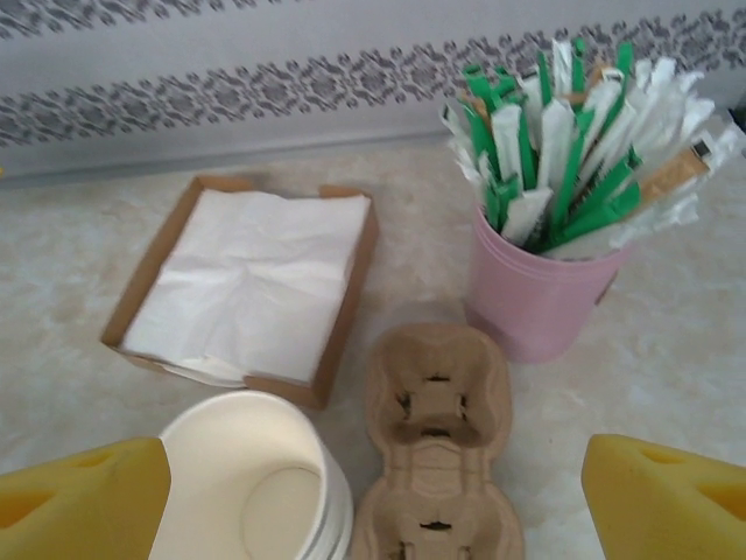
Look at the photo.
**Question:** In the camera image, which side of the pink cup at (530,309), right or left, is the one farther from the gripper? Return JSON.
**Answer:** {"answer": "right"}

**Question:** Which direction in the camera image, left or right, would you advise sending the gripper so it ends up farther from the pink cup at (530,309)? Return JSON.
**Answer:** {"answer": "left"}

